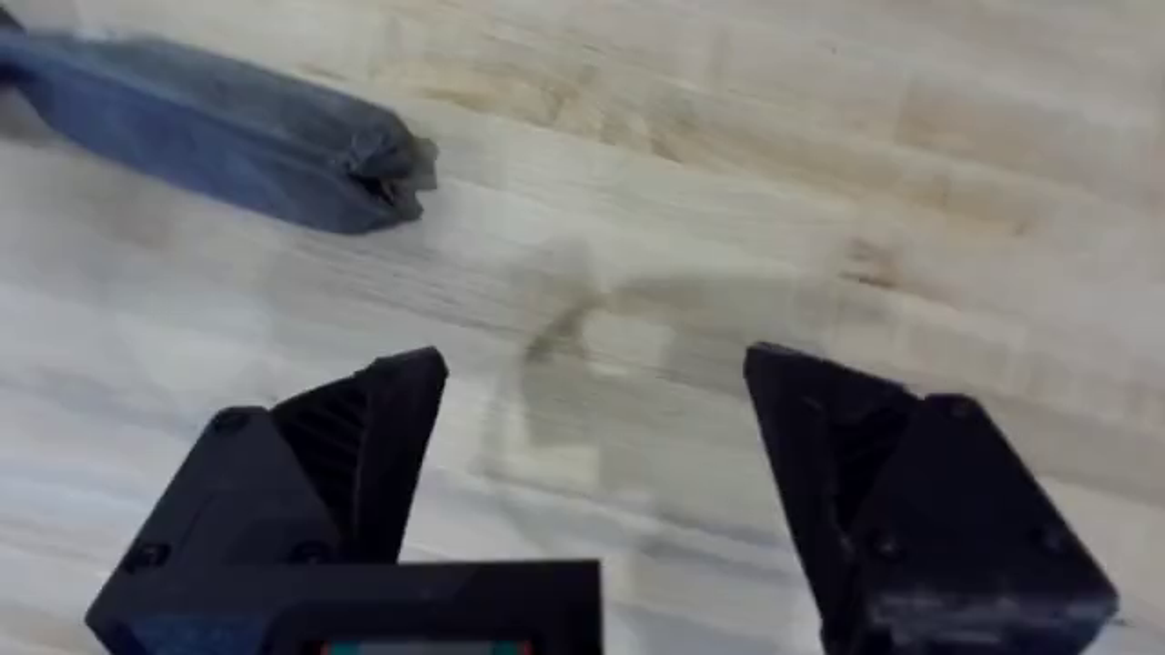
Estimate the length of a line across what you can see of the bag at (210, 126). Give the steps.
Actual size ≈ 8.4 cm
Edges: (190, 190), (232, 58)
Size in pixels = √((232 − 190)² + (190 − 58)²) = 139 px
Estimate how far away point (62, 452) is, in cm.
42.2
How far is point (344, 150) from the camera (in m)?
0.350
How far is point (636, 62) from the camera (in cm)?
42.5
